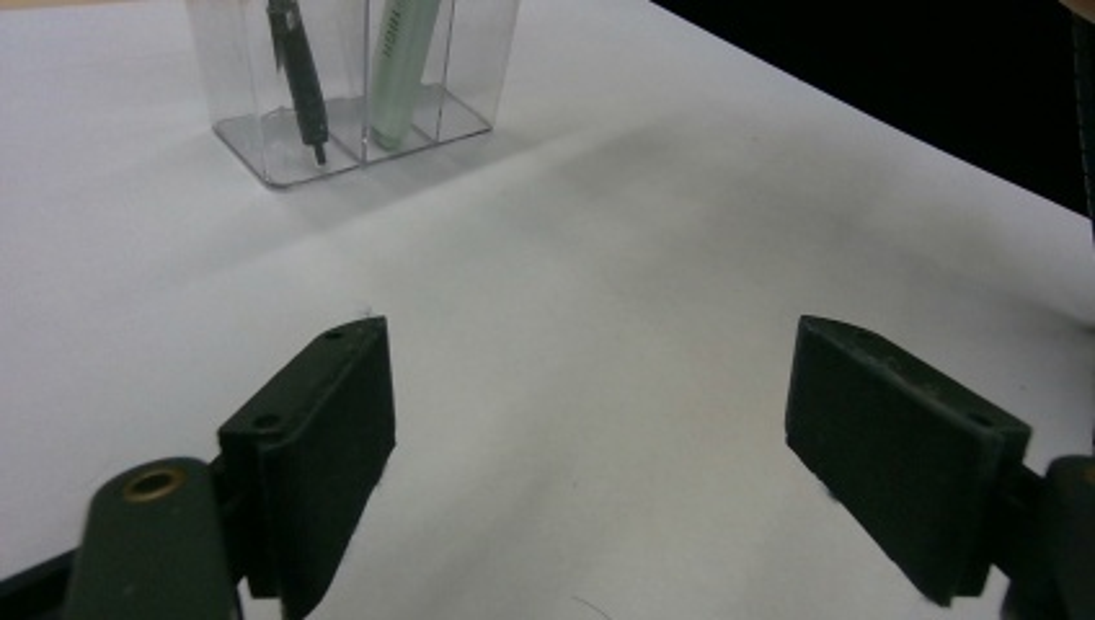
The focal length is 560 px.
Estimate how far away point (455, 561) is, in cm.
14.7
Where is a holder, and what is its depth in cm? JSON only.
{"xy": [347, 83], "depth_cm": 22.0}
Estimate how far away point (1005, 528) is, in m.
0.07
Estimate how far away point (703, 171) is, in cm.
33.2
